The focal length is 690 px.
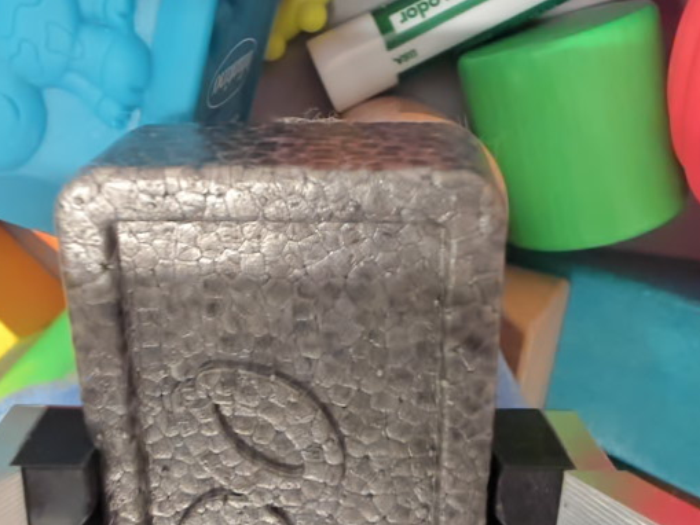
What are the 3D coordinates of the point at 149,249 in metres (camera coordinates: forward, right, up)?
(0.081, -0.024, 0.002)

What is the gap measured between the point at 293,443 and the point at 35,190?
58mm

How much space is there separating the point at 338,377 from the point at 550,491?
0.109 ft

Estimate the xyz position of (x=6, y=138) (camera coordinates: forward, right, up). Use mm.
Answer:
(105, -53, 19)

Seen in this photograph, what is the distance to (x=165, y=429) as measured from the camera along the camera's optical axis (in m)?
0.091

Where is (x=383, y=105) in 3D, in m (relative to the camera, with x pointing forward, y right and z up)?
(0.169, 0.008, 0.038)

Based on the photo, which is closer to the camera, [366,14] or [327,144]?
[327,144]

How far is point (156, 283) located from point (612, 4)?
0.430 ft

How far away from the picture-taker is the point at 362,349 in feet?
0.280

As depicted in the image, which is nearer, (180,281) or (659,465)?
(180,281)

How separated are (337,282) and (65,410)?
1.92 inches

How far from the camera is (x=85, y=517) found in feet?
0.300

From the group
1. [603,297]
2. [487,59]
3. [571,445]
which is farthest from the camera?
[603,297]

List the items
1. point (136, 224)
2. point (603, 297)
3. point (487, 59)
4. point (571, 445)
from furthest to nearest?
point (603, 297) > point (487, 59) > point (571, 445) > point (136, 224)

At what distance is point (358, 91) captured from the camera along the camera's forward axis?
0.541ft

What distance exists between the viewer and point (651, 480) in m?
0.192

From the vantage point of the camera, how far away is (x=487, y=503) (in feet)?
0.321

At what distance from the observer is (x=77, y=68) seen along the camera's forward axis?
0.099 metres

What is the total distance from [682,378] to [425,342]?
0.104 metres

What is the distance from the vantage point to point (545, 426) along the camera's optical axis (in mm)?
106

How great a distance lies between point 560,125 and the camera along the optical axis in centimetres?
14.7

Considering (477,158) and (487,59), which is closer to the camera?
(477,158)
